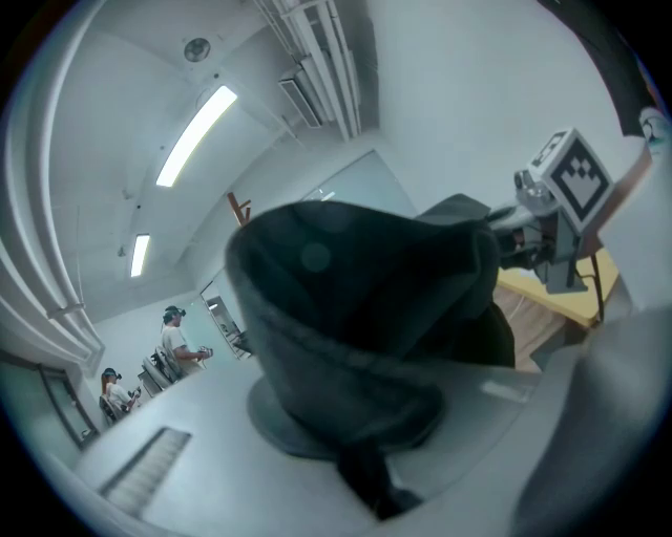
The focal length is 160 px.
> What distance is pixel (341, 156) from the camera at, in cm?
I'd estimate 236.2 centimetres.
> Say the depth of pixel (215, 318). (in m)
Close to 3.593 metres.
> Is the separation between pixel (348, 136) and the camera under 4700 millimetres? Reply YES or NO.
YES
